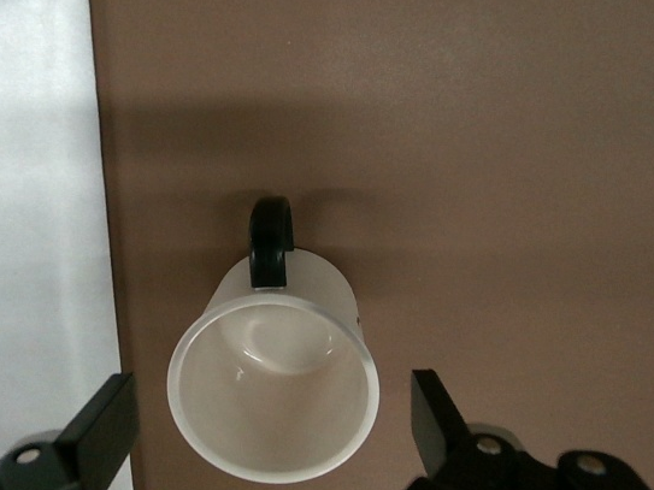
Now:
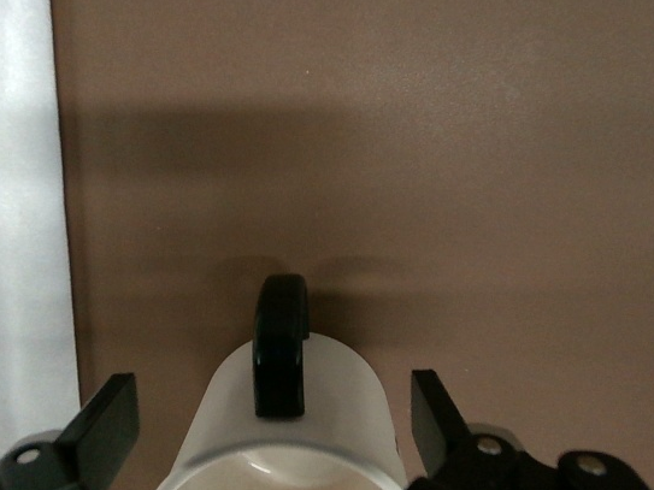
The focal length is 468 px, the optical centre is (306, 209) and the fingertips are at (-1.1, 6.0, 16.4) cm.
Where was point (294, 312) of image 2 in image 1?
[278, 218]
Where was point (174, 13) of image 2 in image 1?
[185, 3]
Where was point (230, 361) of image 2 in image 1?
[232, 272]
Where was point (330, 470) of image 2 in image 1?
[312, 358]
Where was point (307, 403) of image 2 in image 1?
[289, 283]
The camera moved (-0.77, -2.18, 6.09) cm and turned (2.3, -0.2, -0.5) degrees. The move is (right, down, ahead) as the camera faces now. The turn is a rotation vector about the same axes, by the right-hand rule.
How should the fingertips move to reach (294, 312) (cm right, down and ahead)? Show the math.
Same point in image 1: (278, 218)
Lens distortion: small
With the camera's turn undone = (278, 218) rotated by (-2.3, 0.2, 0.5) degrees = (279, 237)
Parallax in y = 237 - 312 = -75 px
Pixels from centre = 237 - 209 = 28 px
Depth = (focal length * move down - pixels from centre * move ahead) / parallax = (468 * (-2.18) - 28 * 6.09) / (-75) = (-1020.24 - 170.52) / (-75) = -1190.76 / (-75) = 15.9 cm
Right of the camera = (x - centre x) * depth / focal length = (294 - 306) * 15.9 / 468 = -0.4 cm
Down from the camera = (y - centre y) * depth / focal length = (312 - 209) * 15.9 / 468 = 3.5 cm
Offset = (right, down, depth) - fingertips = (-0.4, 3.5, 15.9) - (-1.1, 6.0, 16.4) = (0.7, -2.5, -0.5) cm
Would closing now pinch that exact spot? no
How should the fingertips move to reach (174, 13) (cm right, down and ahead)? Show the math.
Same point in image 1: (185, 3)
Lens distortion: small, but there's too little parallax to triangulate reliably
Depth by eye: about 19.4 cm
Right of the camera = (x - centre x) * depth / focal length = (174 - 306) * 19.4 / 468 = -5.5 cm
Down from the camera = (y - centre y) * depth / focal length = (13 - 209) * 19.4 / 468 = -8.1 cm
Offset = (right, down, depth) - fingertips = (-5.5, -8.1, 19.4) - (-1.1, 6.0, 16.4) = (-4.4, -14.1, 3.0) cm
Would closing now pinch that exact spot? no
